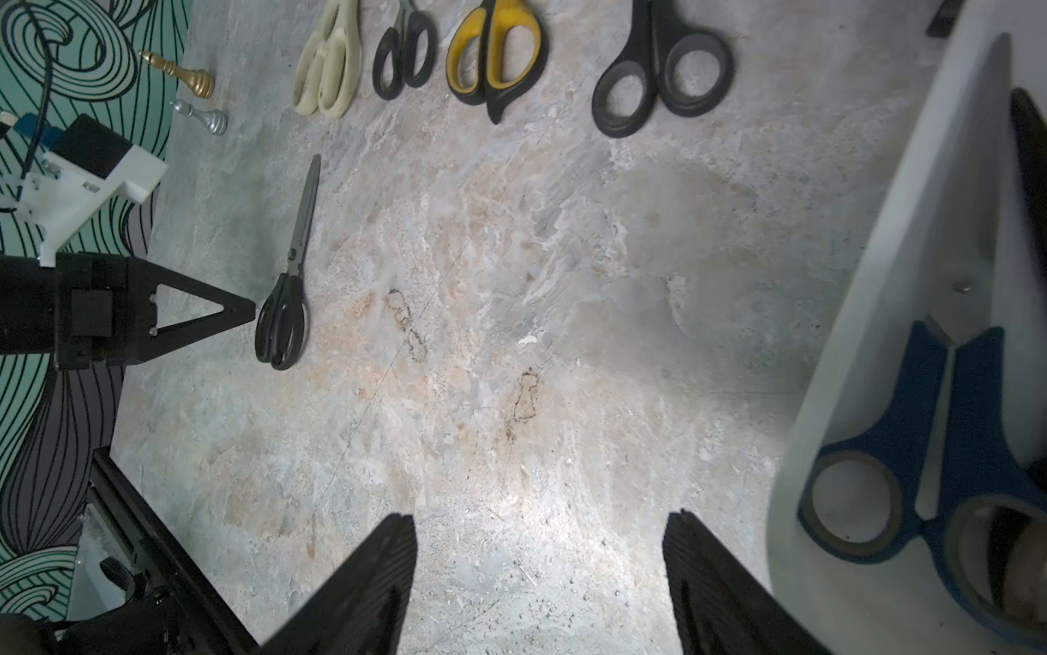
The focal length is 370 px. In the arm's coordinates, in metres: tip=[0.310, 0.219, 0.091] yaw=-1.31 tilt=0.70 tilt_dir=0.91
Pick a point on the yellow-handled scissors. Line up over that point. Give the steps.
Yellow-handled scissors: pixel (492, 25)
Going straight down, the gripper lands at: (619, 452)
Gap right in the image ≈ -0.068 m
Gap up in the image ≈ 0.219 m
Image right, in the arm's axes = (cos(yaw), sin(yaw)) = (cos(-1.31), sin(-1.31)) = (0.258, -0.966)
Image up, in the arm's axes = (-sin(yaw), cos(yaw)) = (0.966, 0.258)
Move = gap right × image right + gap up × image up = -0.068 × (0.258, -0.966) + 0.219 × (0.966, 0.258) = (0.194, 0.122) m
New position = tip + move = (0.310, 0.219) + (0.194, 0.122) = (0.504, 0.341) m
Distance to move = √(0.194² + 0.122²) = 0.229 m
Lined up already (within 0.02 m)? 0.229 ≥ 0.02, so no
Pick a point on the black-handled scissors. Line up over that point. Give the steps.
Black-handled scissors: pixel (678, 39)
Going straight down, the gripper lands at: (619, 452)
Gap right in the image ≈ 0.031 m
Gap up in the image ≈ 0.177 m
Image right, in the arm's axes = (cos(yaw), sin(yaw)) = (cos(-1.31), sin(-1.31)) = (0.258, -0.966)
Image up, in the arm's axes = (-sin(yaw), cos(yaw)) = (0.966, 0.258)
Move = gap right × image right + gap up × image up = 0.031 × (0.258, -0.966) + 0.177 × (0.966, 0.258) = (0.179, 0.016) m
New position = tip + move = (0.310, 0.219) + (0.179, 0.016) = (0.489, 0.235) m
Distance to move = √(0.179² + 0.016²) = 0.180 m
Lined up already (within 0.02 m)? 0.180 ≥ 0.02, so no
